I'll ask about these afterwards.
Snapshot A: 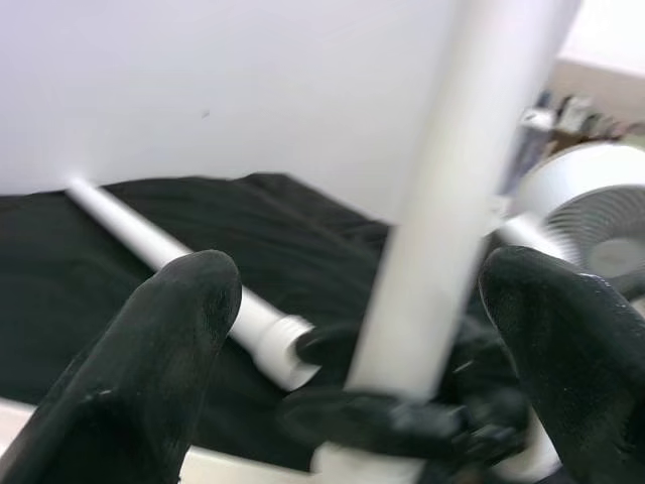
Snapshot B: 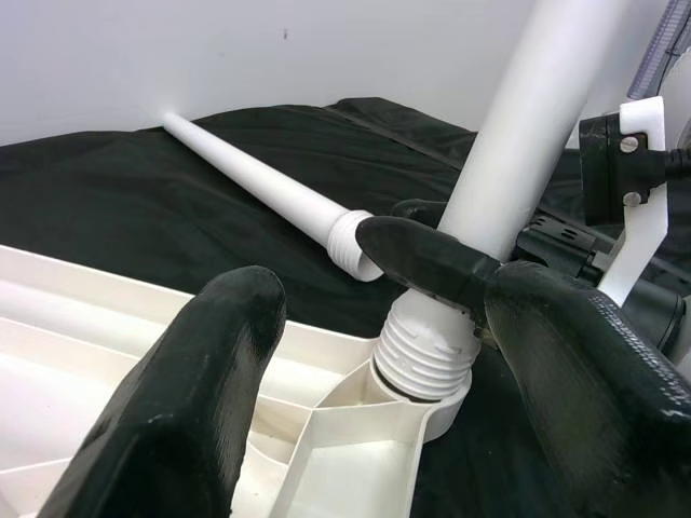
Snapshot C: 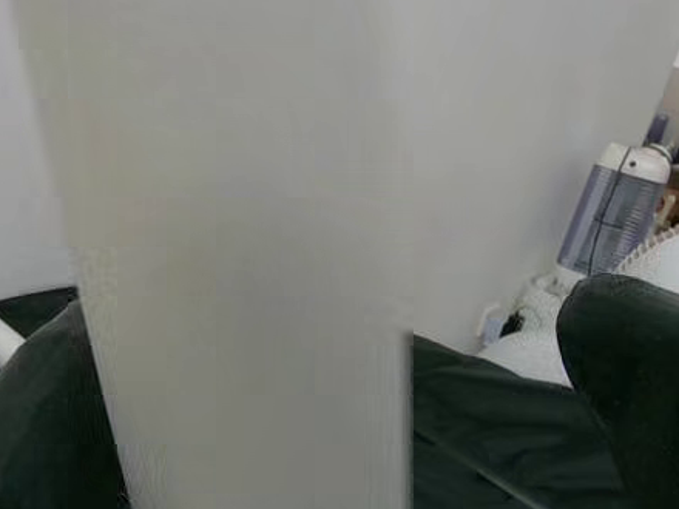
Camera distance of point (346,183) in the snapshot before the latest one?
50.7 centimetres
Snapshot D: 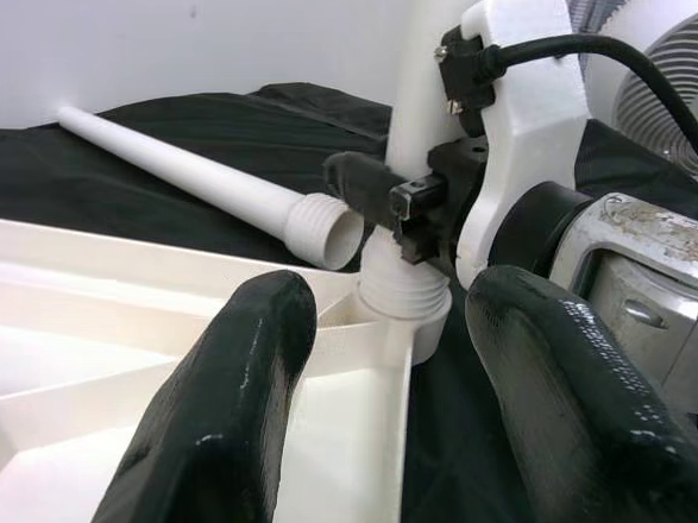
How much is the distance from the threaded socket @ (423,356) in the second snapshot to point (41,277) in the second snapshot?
26.7 centimetres
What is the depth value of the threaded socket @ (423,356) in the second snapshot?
21.6 centimetres
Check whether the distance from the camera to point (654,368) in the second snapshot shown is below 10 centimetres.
yes
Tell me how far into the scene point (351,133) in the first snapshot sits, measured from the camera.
81.8 centimetres
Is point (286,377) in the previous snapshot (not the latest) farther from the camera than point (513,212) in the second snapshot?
no
